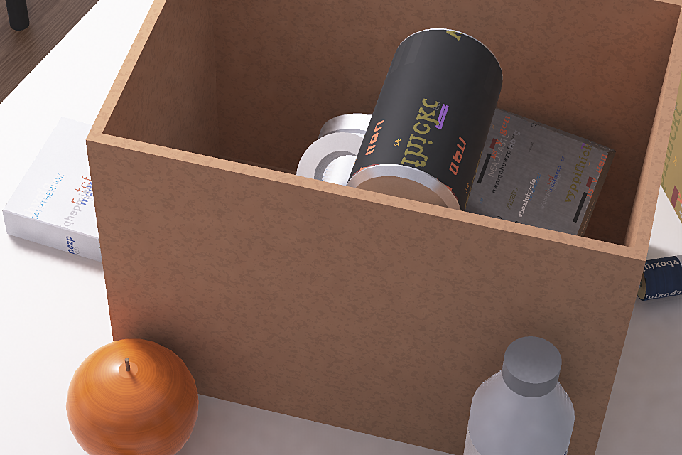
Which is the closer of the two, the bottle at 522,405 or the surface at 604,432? the bottle at 522,405
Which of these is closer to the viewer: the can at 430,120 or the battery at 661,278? the can
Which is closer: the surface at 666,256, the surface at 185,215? the surface at 185,215
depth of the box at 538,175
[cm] 106.1 centimetres
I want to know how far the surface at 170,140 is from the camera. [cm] 104.0 centimetres
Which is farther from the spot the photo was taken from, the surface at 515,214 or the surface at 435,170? the surface at 515,214
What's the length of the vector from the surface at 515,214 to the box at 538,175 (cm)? 2.9 centimetres
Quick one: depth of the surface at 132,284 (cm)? 98.5 centimetres
